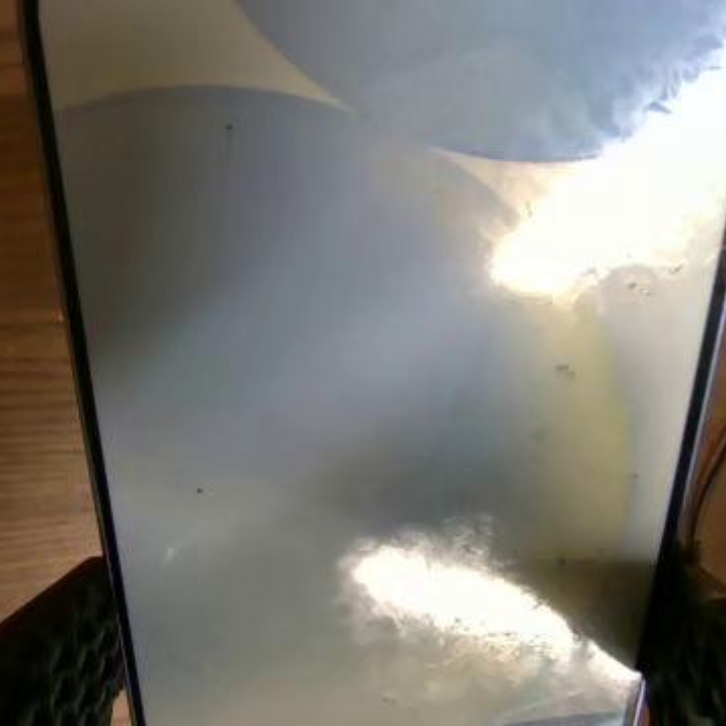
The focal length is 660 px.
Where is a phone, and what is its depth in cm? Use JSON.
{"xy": [402, 198], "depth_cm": 7.0}
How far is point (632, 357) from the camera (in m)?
0.077
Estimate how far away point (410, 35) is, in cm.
6.4
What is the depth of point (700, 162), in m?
0.069
